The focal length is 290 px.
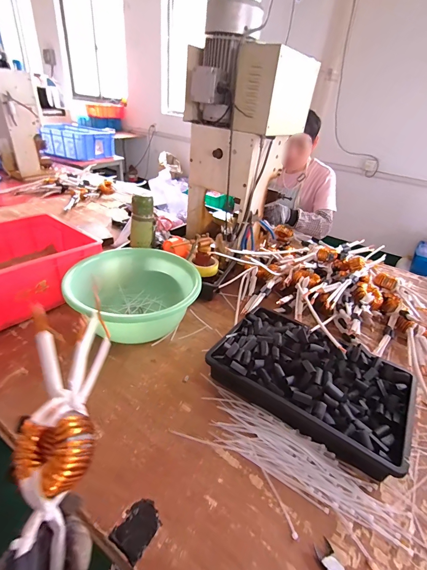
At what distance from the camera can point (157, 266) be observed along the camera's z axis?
2.742ft

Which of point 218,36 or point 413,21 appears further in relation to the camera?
point 413,21

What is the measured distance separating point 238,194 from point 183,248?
0.24m

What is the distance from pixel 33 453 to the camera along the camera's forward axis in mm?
291

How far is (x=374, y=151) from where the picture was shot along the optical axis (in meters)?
2.36

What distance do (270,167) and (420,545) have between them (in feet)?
3.04

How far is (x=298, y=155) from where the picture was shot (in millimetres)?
1207

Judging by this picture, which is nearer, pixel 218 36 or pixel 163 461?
pixel 163 461

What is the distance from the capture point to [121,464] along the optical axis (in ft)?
1.47

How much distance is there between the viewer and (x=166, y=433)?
0.50 meters

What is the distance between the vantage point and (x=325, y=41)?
2.07 metres

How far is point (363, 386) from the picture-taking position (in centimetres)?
54.7

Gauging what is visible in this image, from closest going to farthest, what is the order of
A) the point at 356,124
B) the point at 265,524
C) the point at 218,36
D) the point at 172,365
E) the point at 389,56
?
the point at 265,524 < the point at 172,365 < the point at 218,36 < the point at 389,56 < the point at 356,124

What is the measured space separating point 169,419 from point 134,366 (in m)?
0.14

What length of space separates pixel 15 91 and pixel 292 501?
6.387 ft

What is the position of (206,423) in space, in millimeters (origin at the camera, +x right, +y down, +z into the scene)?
(-12, 249, 526)

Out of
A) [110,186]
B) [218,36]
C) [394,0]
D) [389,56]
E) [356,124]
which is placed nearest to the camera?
[218,36]

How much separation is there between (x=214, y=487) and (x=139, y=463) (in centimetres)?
12.0

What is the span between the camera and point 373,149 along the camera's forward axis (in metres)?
2.38

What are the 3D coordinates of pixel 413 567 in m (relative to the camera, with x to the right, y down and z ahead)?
(0.262, 0.368, 0.381)

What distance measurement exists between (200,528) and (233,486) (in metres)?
0.07

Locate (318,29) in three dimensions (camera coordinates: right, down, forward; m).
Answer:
(0.731, -1.778, 2.038)

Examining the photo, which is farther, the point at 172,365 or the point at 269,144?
the point at 269,144
